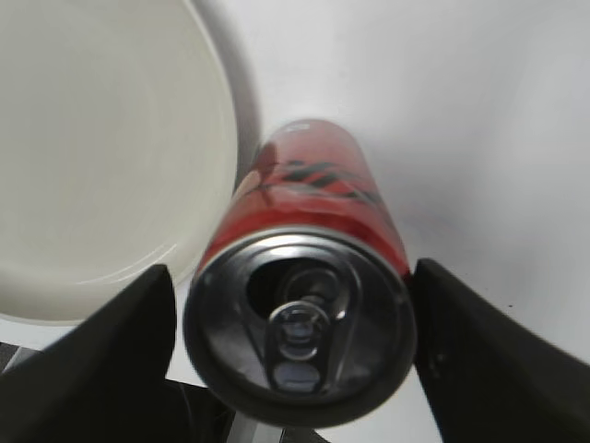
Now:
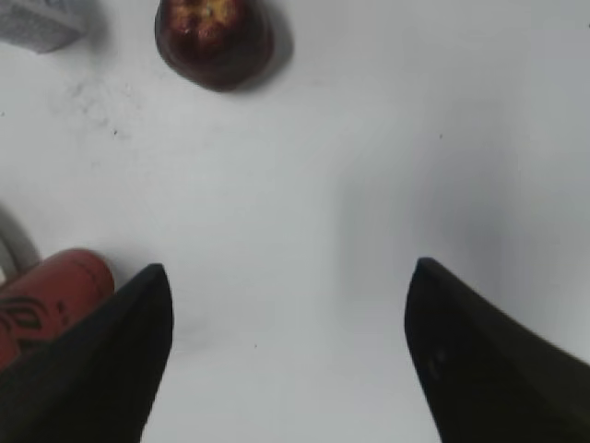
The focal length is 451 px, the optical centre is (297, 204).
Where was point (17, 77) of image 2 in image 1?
out of view
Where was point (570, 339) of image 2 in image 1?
out of view
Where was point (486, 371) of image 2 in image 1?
on the gripper
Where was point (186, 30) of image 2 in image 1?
out of view
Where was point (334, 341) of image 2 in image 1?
out of view
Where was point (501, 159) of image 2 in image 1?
out of view
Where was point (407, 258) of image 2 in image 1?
out of view
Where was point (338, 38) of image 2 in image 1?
out of view
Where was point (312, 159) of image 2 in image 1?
out of view
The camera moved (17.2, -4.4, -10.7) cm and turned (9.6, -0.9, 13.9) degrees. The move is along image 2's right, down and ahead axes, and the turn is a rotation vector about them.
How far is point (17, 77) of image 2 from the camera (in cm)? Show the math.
In image 1: out of view, so can't triangulate
Depth by eye ~ 31.8 cm
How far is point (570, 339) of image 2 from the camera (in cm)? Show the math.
In image 1: out of view, so can't triangulate
Depth by eye ~ 34.6 cm
